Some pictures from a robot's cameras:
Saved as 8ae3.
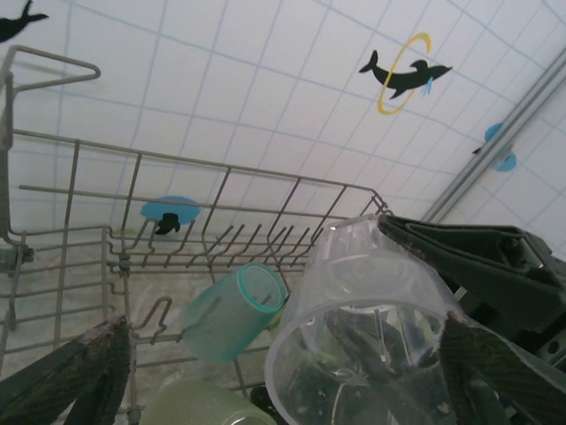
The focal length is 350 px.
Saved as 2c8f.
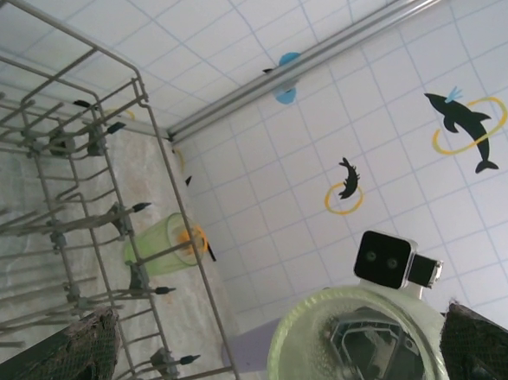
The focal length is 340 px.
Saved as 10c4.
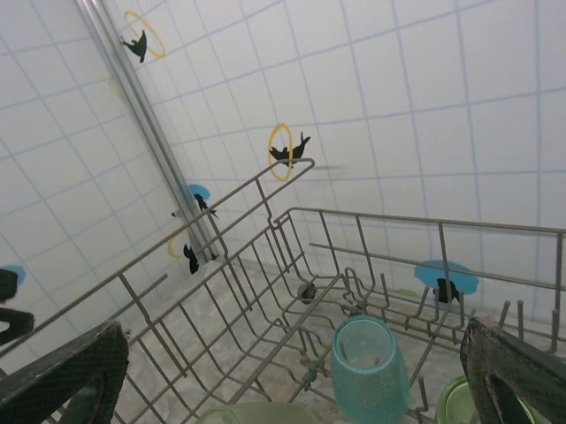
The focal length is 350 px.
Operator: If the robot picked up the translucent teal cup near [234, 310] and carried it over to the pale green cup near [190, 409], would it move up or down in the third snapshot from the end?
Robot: down
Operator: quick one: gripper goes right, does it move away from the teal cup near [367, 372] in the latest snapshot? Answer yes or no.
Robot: No.
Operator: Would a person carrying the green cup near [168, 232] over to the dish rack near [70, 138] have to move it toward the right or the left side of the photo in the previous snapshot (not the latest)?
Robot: left
